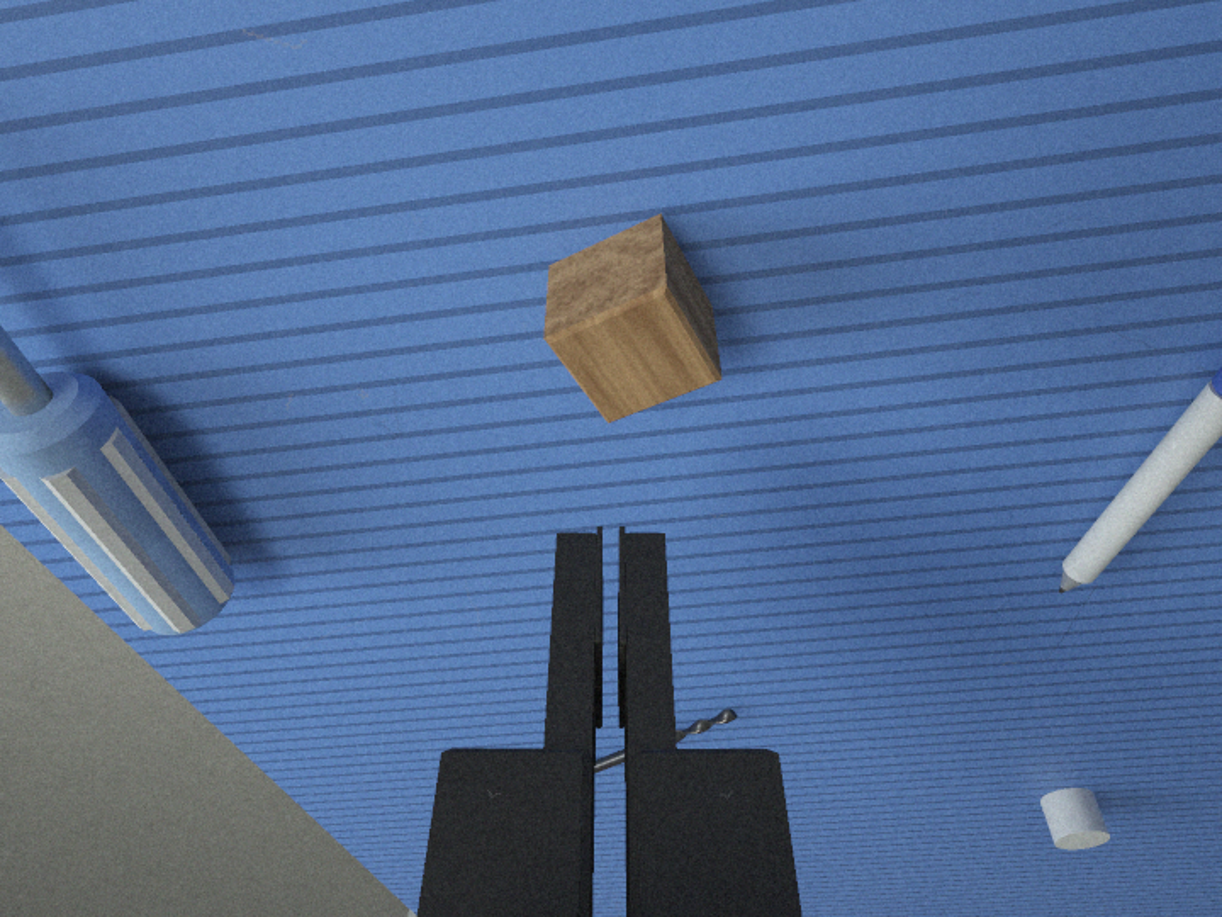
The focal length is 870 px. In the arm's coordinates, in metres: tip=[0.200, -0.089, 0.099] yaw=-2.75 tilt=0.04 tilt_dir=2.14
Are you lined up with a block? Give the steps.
Block: at (632, 321)
Spot straight below the gripper: (609, 366)
Error right in the image ~ 0.004 m
Error up in the image ~ 0.010 m
Image right, in the arm's axes = (cos(yaw), sin(yaw)) = (cos(-2.75), sin(-2.75)) = (-0.924, -0.382)
Image up, in the arm's axes = (-sin(yaw), cos(yaw)) = (0.382, -0.924)
Move = error right * image right + error up * image up = 0.004 * (-0.924, -0.382) + 0.010 * (0.382, -0.924) = (0.000, -0.011) m
New position = tip + move = (0.200, -0.089) + (0.000, -0.011) = (0.200, -0.100) m
Distance to move = sqrt(0.000**2 + (-0.011)**2) = 0.011 m
Lined up (within 0.02 m)? 0.011 < 0.02, so yes
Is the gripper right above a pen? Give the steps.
Pen: at (1148, 486)
Spot straight below the gripper: (609, 366)
Error right in the image ~ 0.128 m
Error up in the image ~ -0.053 m
Image right, in the arm's axes = (cos(yaw), sin(yaw)) = (cos(-2.75), sin(-2.75)) = (-0.924, -0.382)
Image up, in the arm's axes = (-sin(yaw), cos(yaw)) = (0.382, -0.924)
Move = error right * image right + error up * image up = 0.128 * (-0.924, -0.382) + (-0.053) * (0.382, -0.924) = (-0.139, 0.000) m
New position = tip + move = (0.200, -0.089) + (-0.139, 0.000) = (0.061, -0.089) m
Distance to move = sqrt((-0.139)**2 + 0.000**2) = 0.139 m
Lined up (within 0.02 m)? 0.139 >= 0.02, so no
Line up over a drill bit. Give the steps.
Drill bit: at (681, 734)
Spot straight below the gripper: (609, 366)
Error right in the image ~ 0.025 m
Error up in the image ~ -0.193 m
Image right, in the arm's axes = (cos(yaw), sin(yaw)) = (cos(-2.75), sin(-2.75)) = (-0.924, -0.382)
Image up, in the arm's axes = (-sin(yaw), cos(yaw)) = (0.382, -0.924)
Move = error right * image right + error up * image up = 0.025 * (-0.924, -0.382) + (-0.193) * (0.382, -0.924) = (-0.097, 0.169) m
New position = tip + move = (0.200, -0.089) + (-0.097, 0.169) = (0.103, 0.080) m
Distance to move = sqrt((-0.097)**2 + 0.169**2) = 0.195 m
Lined up to begin with (within 0.02 m)? 0.195 >= 0.02, so no
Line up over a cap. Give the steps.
Cap: at (1075, 819)
Spot straight below the gripper: (609, 366)
Error right in the image ~ 0.186 m
Error up in the image ~ -0.251 m
Image right, in the arm's axes = (cos(yaw), sin(yaw)) = (cos(-2.75), sin(-2.75)) = (-0.924, -0.382)
Image up, in the arm's axes = (-sin(yaw), cos(yaw)) = (0.382, -0.924)
Move = error right * image right + error up * image up = 0.186 * (-0.924, -0.382) + (-0.251) * (0.382, -0.924) = (-0.268, 0.161) m
New position = tip + move = (0.200, -0.089) + (-0.268, 0.161) = (-0.068, 0.072) m
Distance to move = sqrt((-0.268)**2 + 0.161**2) = 0.313 m
Lined up to begin with (within 0.02 m)? 0.313 >= 0.02, so no
